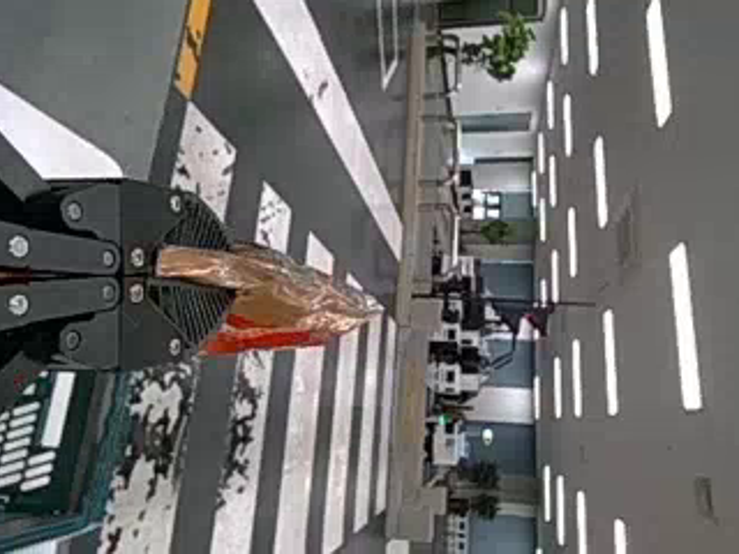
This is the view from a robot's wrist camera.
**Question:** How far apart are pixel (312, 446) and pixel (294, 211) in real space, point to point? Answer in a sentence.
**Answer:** That's roughly 1.64 m.

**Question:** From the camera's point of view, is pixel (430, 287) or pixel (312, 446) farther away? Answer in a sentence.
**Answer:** Pixel (430, 287) is deeper.

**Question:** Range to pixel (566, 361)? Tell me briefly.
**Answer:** Looks like 9.02 m.

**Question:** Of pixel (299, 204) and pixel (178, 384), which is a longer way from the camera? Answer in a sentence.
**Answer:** I'd go with pixel (299, 204).

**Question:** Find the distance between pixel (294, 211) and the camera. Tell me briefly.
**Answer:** Looks like 3.16 m.

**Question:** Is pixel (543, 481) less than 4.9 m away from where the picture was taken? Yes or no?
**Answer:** No.

